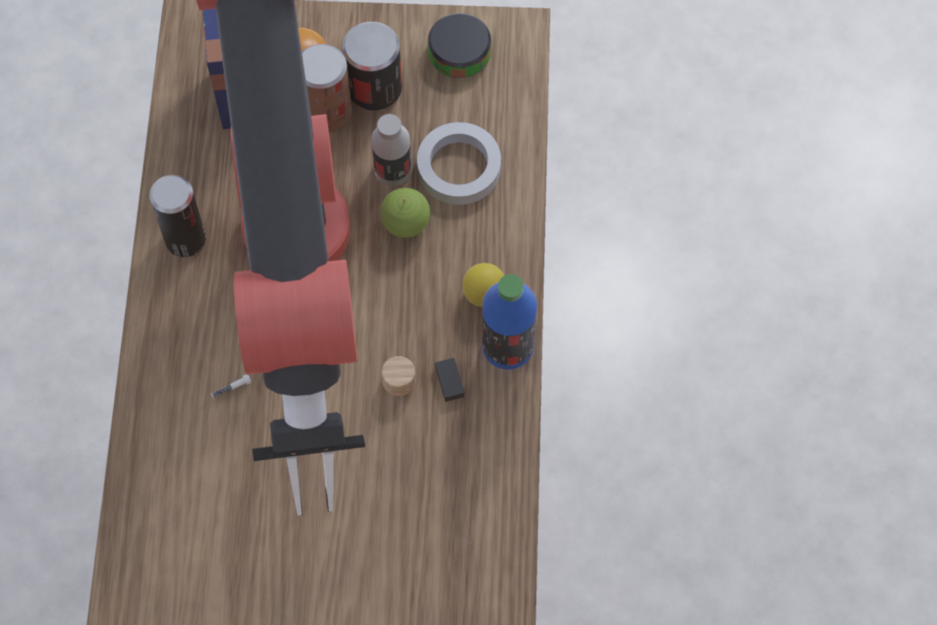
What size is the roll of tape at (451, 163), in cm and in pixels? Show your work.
True span: about 10.8 cm
Opposite edges: (417, 163), (500, 163)
Span in pixels = 500 - 417 = 83 px
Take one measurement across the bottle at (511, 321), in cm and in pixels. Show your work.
True span: about 6.3 cm
Opposite edges: (482, 321), (535, 321)
Span in pixels = 535 - 482 = 53 px
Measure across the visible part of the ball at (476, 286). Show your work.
True span: about 5.3 cm
Opposite edges: (468, 299), (491, 264)
Span in pixels = sqrt((491 - 468)^2 + (299 - 264)^2) = 42 px
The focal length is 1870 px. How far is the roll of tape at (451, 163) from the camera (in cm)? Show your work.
Distance from the camera = focal length * true span / span in pixels = 1870 * 10.8 / 83 = 243.3 cm
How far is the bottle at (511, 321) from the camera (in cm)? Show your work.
Distance from the camera = focal length * true span / span in pixels = 1870 * 6.3 / 53 = 222.3 cm
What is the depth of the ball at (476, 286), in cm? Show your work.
Distance from the camera = focal length * true span / span in pixels = 1870 * 5.3 / 42 = 236.0 cm
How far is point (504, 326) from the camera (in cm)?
222.1
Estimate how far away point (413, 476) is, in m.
2.282
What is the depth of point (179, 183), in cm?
229.4
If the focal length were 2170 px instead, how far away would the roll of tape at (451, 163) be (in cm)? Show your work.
Distance from the camera = focal length * true span / span in pixels = 2170 * 10.8 / 83 = 282.4 cm
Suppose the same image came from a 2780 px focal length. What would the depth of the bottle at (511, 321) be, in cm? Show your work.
Distance from the camera = focal length * true span / span in pixels = 2780 * 6.3 / 53 = 330.5 cm
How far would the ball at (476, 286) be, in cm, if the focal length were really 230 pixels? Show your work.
Distance from the camera = focal length * true span / span in pixels = 230 * 5.3 / 42 = 29.0 cm
